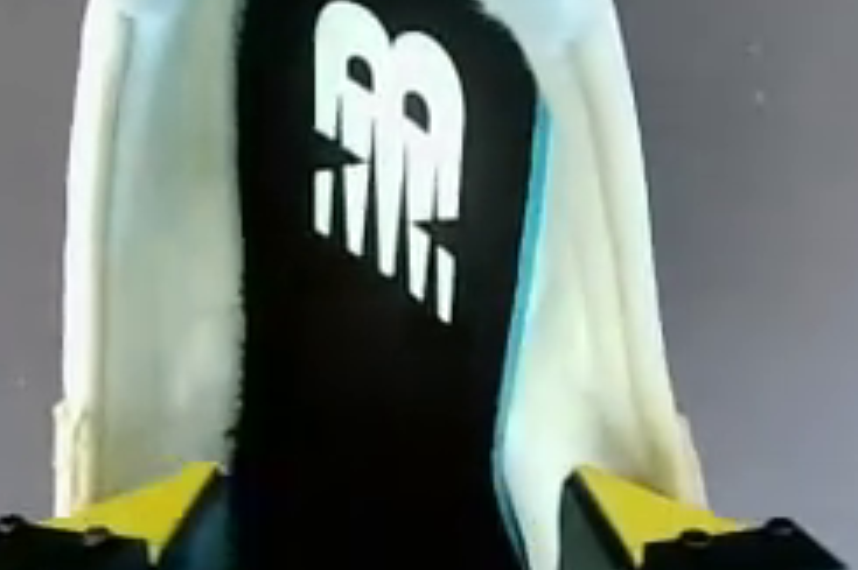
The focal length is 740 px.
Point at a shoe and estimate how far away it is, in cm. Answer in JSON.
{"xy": [362, 250], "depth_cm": 14.2}
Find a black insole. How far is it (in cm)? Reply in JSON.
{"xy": [376, 550], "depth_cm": 14.1}
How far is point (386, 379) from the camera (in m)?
0.144
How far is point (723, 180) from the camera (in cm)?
17.8
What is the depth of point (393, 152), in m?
0.135
